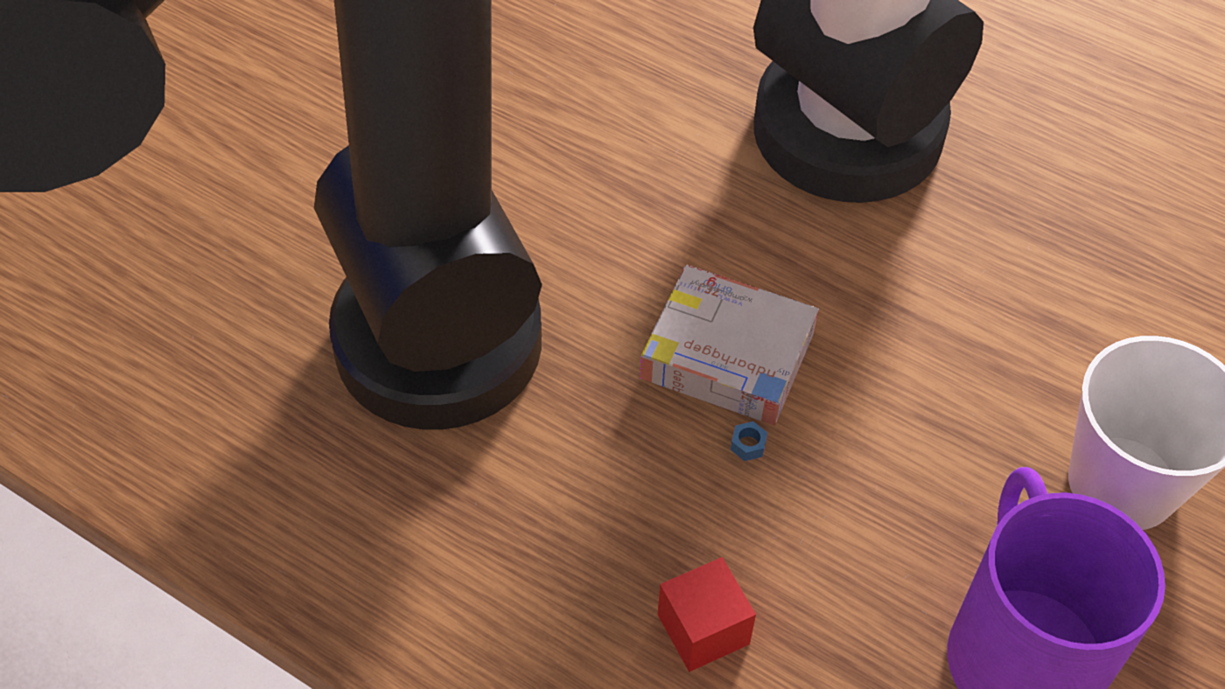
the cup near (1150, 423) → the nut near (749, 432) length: 9.2 inches
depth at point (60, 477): 36.3 inches
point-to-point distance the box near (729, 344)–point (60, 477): 15.7 inches
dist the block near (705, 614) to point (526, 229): 12.2 inches
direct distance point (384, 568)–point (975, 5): 23.8 inches
